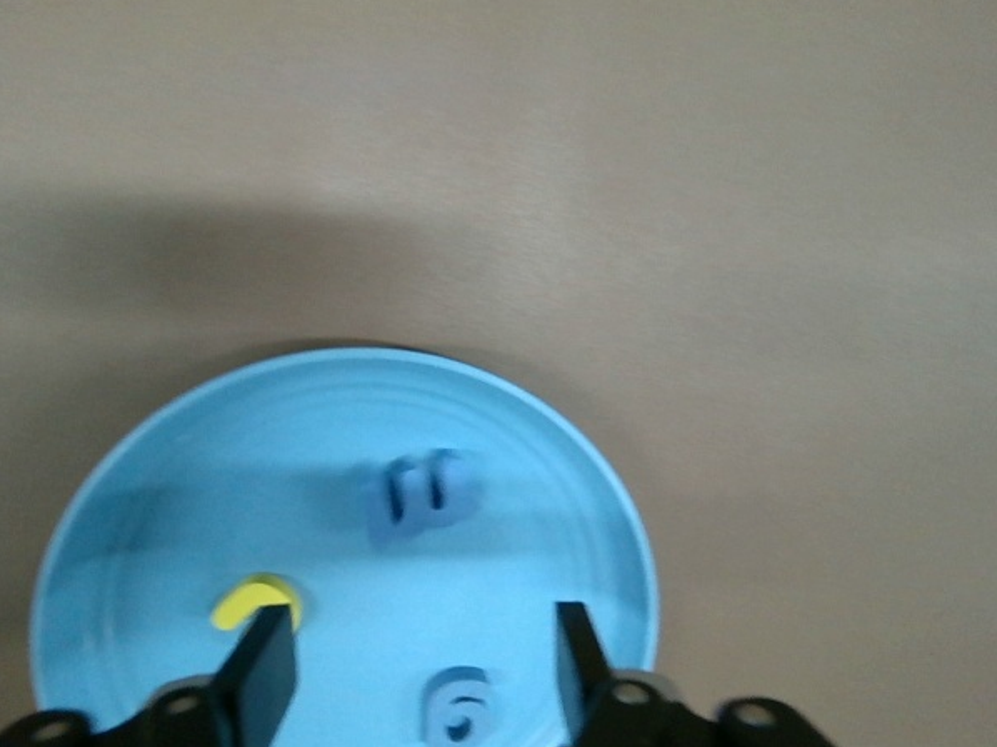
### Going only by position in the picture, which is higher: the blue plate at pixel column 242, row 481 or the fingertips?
the blue plate at pixel column 242, row 481

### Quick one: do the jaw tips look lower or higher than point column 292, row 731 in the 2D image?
higher

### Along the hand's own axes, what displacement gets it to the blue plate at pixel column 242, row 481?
61 mm left / 25 mm up / 48 mm forward

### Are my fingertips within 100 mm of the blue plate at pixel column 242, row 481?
yep

